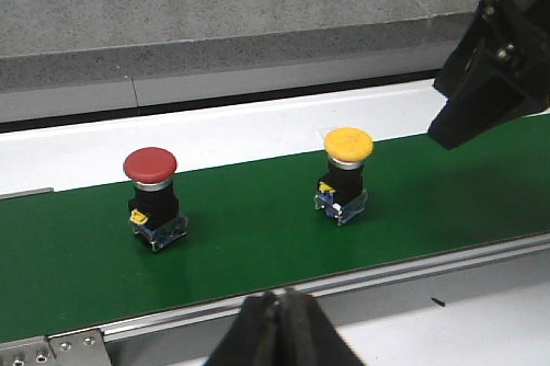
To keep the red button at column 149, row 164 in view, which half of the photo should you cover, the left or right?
Right
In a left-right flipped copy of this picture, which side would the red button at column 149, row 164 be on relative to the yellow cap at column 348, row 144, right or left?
Right
